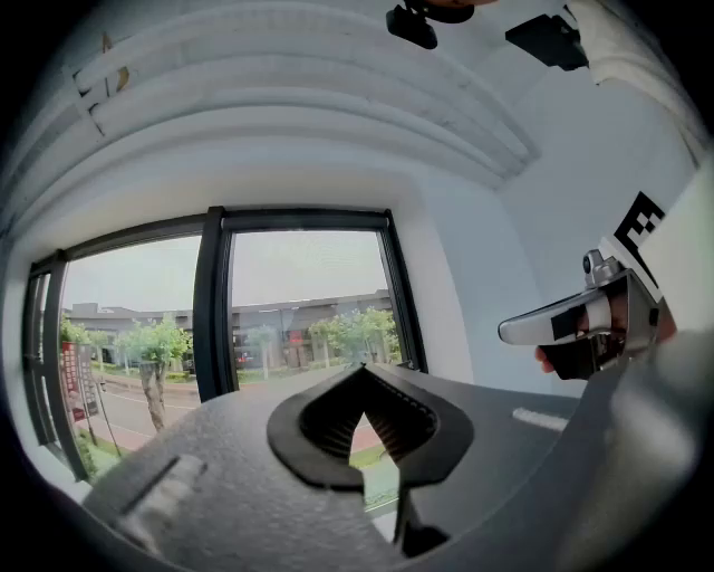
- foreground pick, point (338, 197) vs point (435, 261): point (435, 261)
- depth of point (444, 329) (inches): 23.8
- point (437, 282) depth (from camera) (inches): 24.8
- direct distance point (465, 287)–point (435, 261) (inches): 6.0
